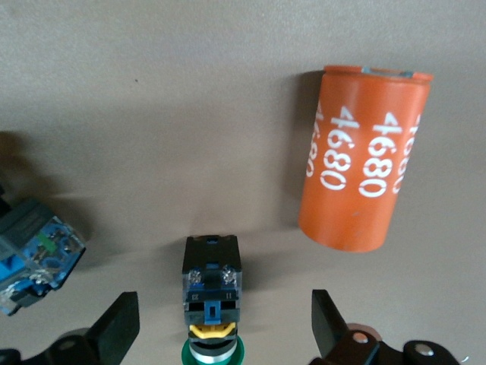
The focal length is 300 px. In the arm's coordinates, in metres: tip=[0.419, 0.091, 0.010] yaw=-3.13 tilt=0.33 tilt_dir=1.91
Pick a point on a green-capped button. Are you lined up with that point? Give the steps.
Green-capped button: pixel (213, 286)
Where the gripper would land: (227, 297)
Offset right in the picture ≈ -0.007 m
Offset up in the picture ≈ 0.018 m
Picture right, in the arm's axes = (cos(yaw), sin(yaw)) = (cos(-3.13), sin(-3.13)) = (-1.000, -0.012)
Picture up, in the arm's axes = (-sin(yaw), cos(yaw)) = (0.012, -1.000)
Move = offset right * picture right + offset up * picture up = -0.007 * (-1.000, -0.012) + 0.018 * (0.012, -1.000) = (0.007, -0.018) m
Target = tip + move = (0.419, 0.091) + (0.007, -0.018) = (0.426, 0.073) m
Distance to move = sqrt(0.007^2 + (-0.018)^2) = 0.019 m
Lined up (within 0.02 m)? 0.019 < 0.02, so yes
